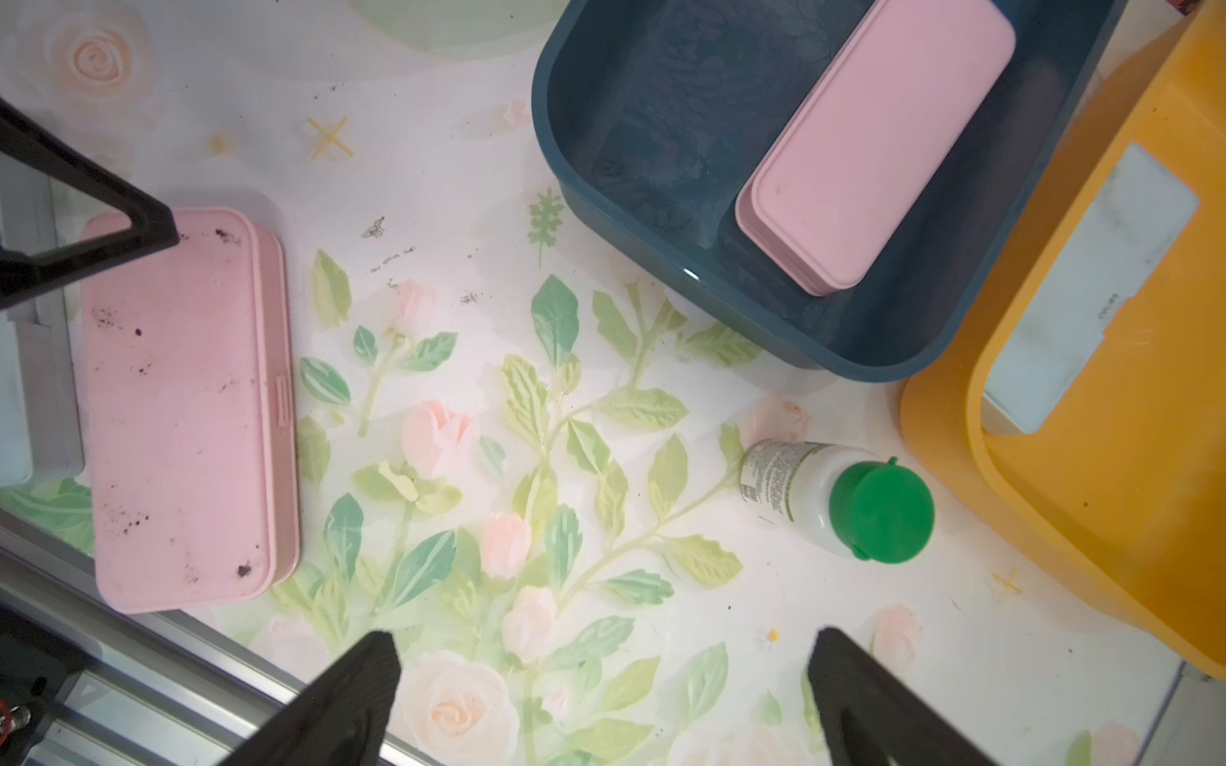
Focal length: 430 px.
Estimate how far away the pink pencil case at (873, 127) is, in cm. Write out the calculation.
Physical size: about 8.9 cm
Edge pixels: (815, 87), (935, 171)
Size in the image = sqrt((935 - 815)^2 + (171 - 87)^2) = 146 px
Depth = focal length * physical size / size in the image = 430 * 8.9 / 146 = 26.2 cm
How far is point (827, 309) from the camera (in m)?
0.286
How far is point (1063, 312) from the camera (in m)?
0.273
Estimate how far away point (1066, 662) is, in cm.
30.2
